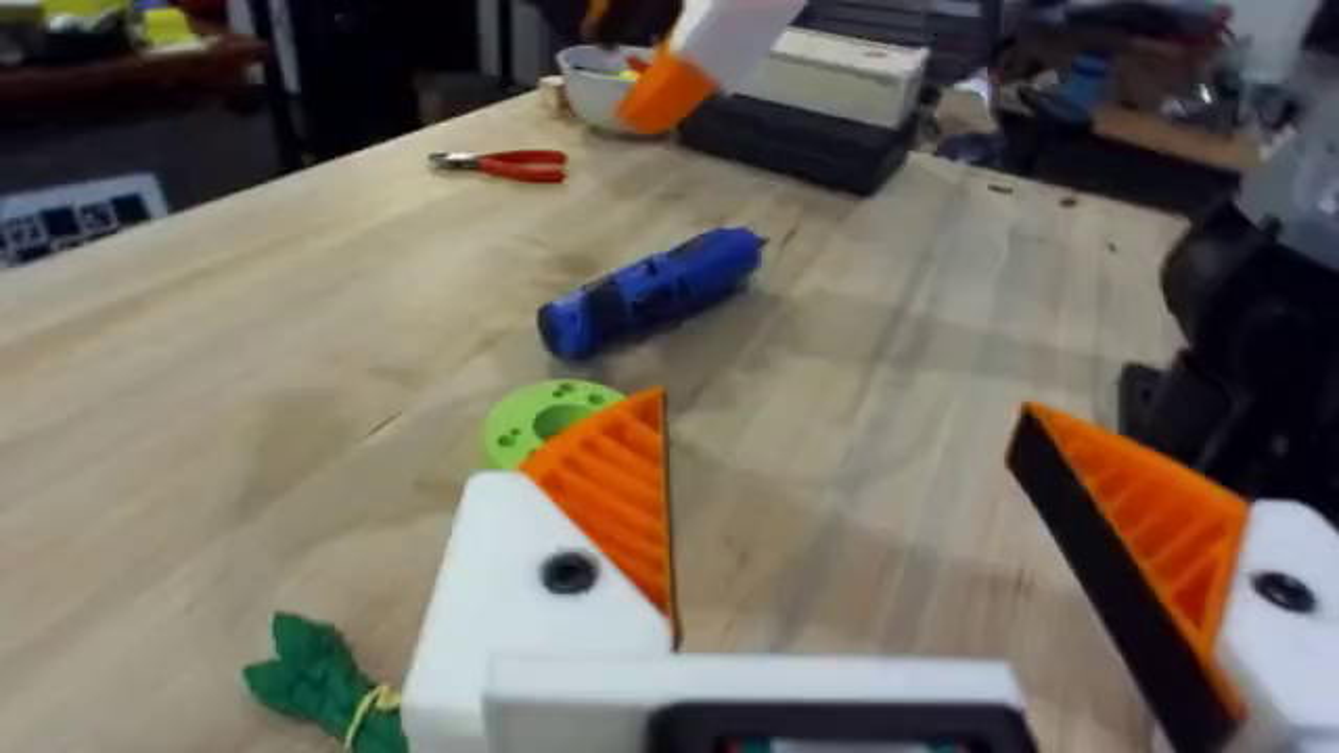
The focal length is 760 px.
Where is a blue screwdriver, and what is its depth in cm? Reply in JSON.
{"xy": [660, 291], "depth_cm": 51.7}
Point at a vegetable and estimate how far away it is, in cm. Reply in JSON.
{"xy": [314, 680], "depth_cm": 28.3}
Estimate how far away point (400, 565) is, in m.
0.350
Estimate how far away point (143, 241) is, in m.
0.571
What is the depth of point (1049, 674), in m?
0.340
